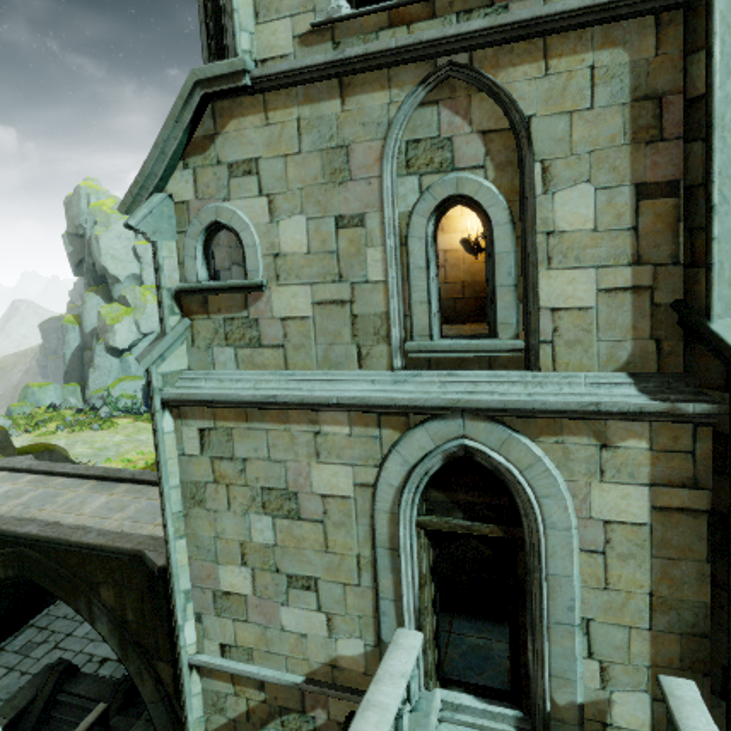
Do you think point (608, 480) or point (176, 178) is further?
point (176, 178)

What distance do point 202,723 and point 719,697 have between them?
7640mm

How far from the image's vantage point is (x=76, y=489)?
16.3 m

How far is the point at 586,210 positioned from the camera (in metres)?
6.66

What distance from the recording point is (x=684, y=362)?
22.2ft

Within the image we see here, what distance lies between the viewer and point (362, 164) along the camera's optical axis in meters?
7.19

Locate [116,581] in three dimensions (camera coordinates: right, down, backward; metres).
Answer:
(-5.95, 5.09, -12.89)

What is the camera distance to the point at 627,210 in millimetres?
6557

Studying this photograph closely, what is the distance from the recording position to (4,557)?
13649mm

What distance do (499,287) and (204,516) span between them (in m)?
5.74

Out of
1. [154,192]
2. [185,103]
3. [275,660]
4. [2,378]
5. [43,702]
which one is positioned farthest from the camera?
[2,378]

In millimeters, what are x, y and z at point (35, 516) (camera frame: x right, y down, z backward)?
(-9158, 4140, -14582)

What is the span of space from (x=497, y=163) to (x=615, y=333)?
2516mm

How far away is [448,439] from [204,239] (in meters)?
4.62

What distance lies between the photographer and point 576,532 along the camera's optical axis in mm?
7268

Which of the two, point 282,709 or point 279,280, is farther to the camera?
point 282,709

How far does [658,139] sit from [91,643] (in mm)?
19364

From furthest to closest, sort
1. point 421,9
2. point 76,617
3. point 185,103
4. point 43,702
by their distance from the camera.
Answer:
point 76,617 → point 43,702 → point 185,103 → point 421,9

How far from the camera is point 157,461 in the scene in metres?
8.99

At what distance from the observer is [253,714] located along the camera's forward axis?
929 cm

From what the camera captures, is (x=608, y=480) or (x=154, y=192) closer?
(x=608, y=480)

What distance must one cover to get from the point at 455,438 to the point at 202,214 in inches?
192

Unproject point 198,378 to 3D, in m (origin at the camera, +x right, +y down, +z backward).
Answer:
(-2.64, 0.18, -8.40)
